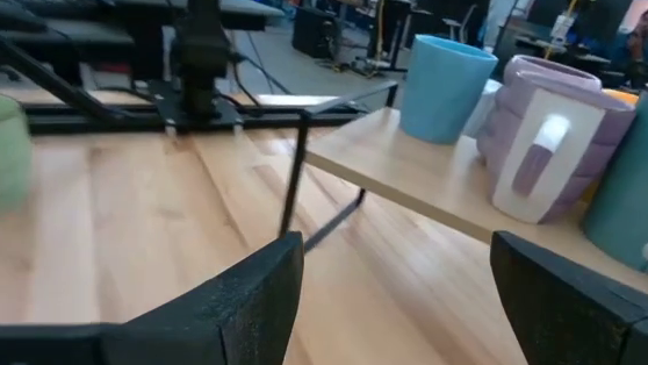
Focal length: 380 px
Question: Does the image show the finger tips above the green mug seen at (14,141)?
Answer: No.

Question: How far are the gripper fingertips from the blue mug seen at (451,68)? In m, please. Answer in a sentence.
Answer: The distance from the fingertips to the blue mug seen at (451,68) is 0.294 meters.

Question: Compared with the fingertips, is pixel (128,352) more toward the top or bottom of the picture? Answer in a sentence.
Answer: Pixel (128,352) is nearer the bottom of the picture than the fingertips.

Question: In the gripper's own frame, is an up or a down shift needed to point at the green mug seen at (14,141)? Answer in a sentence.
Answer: In the tool frame, the vertical direction toward the green mug seen at (14,141) is down.

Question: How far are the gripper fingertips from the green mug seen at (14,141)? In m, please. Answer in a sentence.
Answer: The distance from the fingertips to the green mug seen at (14,141) is 0.435 meters.

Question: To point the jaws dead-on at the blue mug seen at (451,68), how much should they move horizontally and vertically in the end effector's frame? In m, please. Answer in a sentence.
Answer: To center the blue mug seen at (451,68) on the tool axis, the gripper moves 0.071 meters right and 0.030 meters up.

